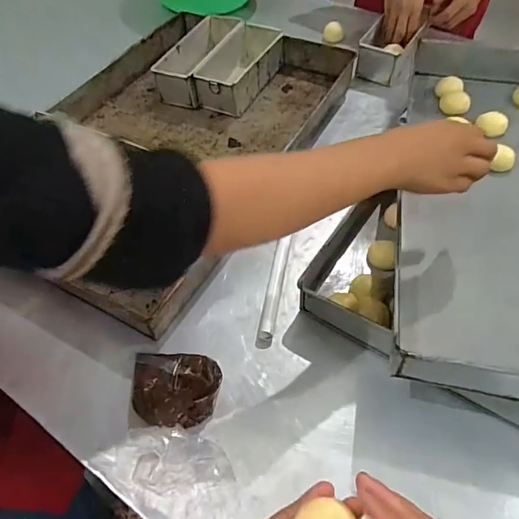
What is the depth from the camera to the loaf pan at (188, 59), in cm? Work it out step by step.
Opposite edges: (213, 16), (168, 104)
Real span across the view ~ 19.8 cm
Apparent span = sqrt((213 - 168)**2 + (104 - 16)**2) = 99 px
Focal length ~ 450 px
Distance from the camera = focal length * real span / apparent span = 450 * 19.8 / 99 = 90.0 cm
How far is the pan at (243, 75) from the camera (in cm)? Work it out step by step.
Opposite edges: (269, 27), (205, 109)
Real span across the view ~ 20.1 cm
Apparent span = sqrt((269 - 205)**2 + (109 - 27)**2) = 104 px
Distance from the camera = focal length * real span / apparent span = 450 * 20.1 / 104 = 87.0 cm
